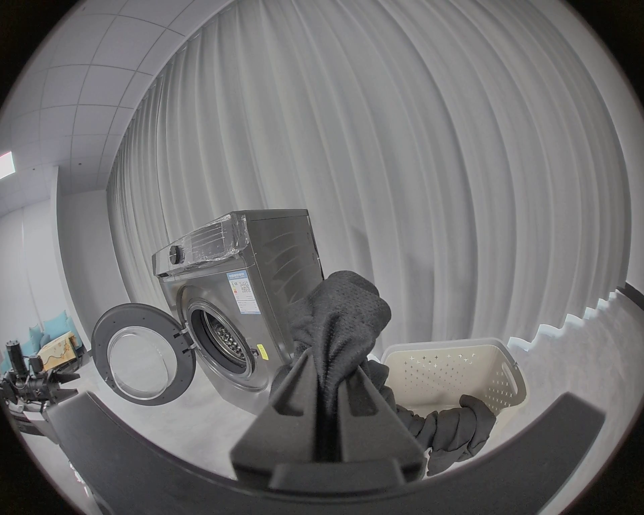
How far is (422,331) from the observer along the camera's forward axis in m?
0.715

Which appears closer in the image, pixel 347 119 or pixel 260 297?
pixel 260 297

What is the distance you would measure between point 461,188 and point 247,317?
832 millimetres

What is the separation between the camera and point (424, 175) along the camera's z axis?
0.533 m

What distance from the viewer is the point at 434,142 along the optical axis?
0.517 metres

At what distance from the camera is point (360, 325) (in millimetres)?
73

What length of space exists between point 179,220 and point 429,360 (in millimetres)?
1625

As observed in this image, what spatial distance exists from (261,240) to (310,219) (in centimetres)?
33.6

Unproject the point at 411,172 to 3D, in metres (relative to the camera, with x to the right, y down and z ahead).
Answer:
(0.327, -0.313, 0.560)

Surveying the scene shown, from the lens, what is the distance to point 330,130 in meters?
0.640

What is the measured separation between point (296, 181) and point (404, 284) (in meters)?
0.689

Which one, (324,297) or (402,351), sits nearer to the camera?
(324,297)

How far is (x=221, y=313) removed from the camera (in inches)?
18.58

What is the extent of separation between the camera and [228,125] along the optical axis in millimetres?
778

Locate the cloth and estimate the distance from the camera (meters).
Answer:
[341, 308], 0.078 meters

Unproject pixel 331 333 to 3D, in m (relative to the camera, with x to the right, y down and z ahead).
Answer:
(0.004, 0.034, 0.074)

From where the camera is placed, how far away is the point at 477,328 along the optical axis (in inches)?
22.49

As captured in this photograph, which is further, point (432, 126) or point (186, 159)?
point (186, 159)
